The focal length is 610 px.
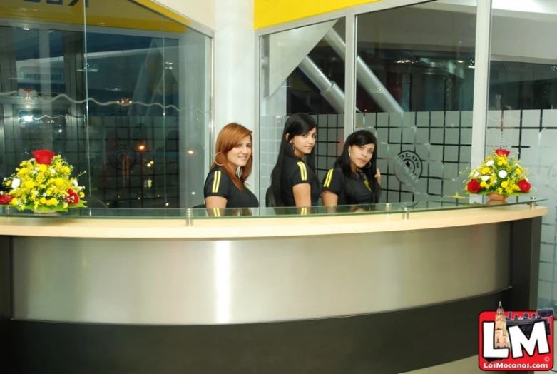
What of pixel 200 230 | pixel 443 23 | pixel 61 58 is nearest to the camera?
pixel 200 230

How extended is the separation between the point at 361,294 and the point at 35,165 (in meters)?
1.64

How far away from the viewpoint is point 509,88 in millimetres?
5008

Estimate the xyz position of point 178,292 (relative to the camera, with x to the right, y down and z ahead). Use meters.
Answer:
(-0.46, 0.49, 2.80)

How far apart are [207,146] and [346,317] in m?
4.69

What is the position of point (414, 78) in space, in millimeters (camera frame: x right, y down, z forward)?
(1309, -1046, 5859)

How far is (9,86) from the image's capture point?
13.6 ft

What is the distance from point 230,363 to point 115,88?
128 inches

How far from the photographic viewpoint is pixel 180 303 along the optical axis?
2811mm

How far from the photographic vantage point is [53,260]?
280 centimetres

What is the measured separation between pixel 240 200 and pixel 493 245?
144 centimetres

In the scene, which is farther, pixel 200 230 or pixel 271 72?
pixel 271 72

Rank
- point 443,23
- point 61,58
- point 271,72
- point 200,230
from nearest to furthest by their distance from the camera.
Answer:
point 200,230 → point 61,58 → point 443,23 → point 271,72

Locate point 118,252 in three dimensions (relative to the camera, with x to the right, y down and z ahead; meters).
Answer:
(-0.72, 0.30, 2.77)

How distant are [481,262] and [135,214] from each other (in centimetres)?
190

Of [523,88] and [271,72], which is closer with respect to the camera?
[523,88]

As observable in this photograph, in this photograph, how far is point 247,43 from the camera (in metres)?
7.61

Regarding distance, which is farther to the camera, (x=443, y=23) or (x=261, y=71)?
(x=261, y=71)

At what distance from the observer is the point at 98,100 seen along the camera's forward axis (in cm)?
509

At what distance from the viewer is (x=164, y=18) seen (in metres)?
6.12

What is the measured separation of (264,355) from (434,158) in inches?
130

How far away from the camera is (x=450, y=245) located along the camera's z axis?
3197mm

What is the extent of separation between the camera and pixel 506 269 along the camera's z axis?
139 inches
